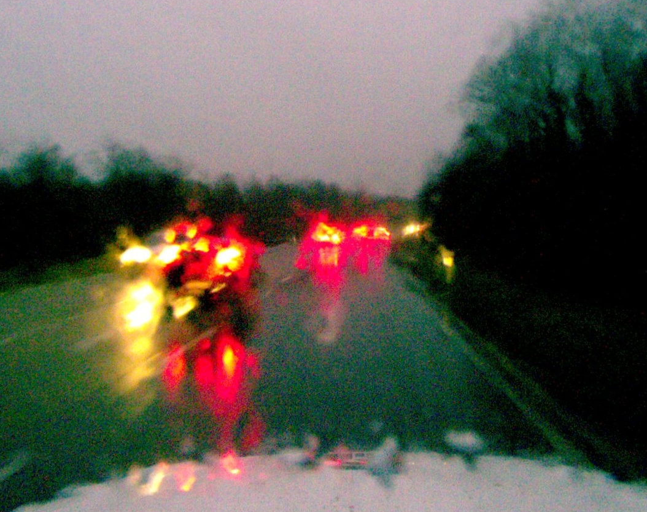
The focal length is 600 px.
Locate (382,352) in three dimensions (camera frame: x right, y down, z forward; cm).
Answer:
(71, 114, 721)

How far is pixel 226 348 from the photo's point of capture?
1167 centimetres

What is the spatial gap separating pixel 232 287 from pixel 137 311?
1.80 meters

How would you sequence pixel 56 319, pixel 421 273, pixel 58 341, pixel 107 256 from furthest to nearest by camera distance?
pixel 107 256 > pixel 421 273 > pixel 56 319 > pixel 58 341

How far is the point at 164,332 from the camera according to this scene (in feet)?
30.6

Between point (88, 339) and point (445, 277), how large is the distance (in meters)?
10.00

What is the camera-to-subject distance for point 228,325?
11.6m

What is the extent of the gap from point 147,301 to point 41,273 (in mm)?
14487

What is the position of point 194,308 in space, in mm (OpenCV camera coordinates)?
(-2448, 979, 11533)

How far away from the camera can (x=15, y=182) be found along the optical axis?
30.5 m

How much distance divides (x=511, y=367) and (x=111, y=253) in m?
32.3

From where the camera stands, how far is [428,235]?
16199mm

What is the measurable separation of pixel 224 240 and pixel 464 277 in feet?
25.3

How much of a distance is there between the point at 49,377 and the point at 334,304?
6.66 metres

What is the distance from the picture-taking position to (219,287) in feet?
38.1

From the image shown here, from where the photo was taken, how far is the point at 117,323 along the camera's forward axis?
10.2m

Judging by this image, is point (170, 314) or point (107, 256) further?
point (107, 256)

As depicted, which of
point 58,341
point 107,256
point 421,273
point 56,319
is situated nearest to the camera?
point 58,341

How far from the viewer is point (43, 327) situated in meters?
10.3

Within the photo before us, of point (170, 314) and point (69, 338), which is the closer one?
point (69, 338)

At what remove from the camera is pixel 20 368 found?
700cm

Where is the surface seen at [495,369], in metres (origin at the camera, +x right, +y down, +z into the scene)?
(1.90, 1.22, 6.52)
